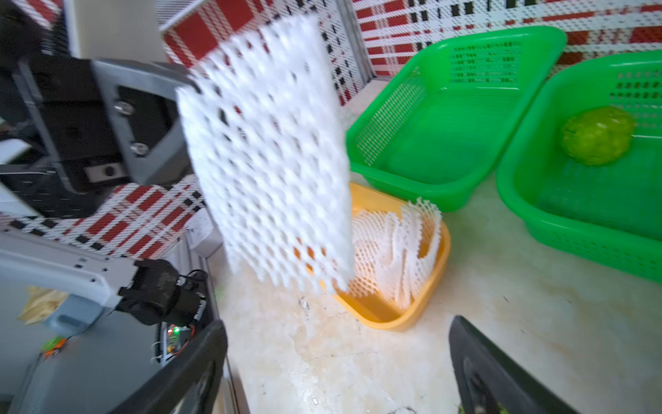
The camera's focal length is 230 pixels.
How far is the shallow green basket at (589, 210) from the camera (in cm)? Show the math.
Real size ≈ 24.4 cm
Edge pixels: (579, 63), (579, 255)
Size in the image = 255 - 63 = 192 px
Distance from the camera = focal length · real size / size in the image = 230 · 24.4 / 192 = 29.2 cm
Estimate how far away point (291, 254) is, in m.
0.107
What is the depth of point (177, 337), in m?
0.457
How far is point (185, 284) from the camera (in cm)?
54.0
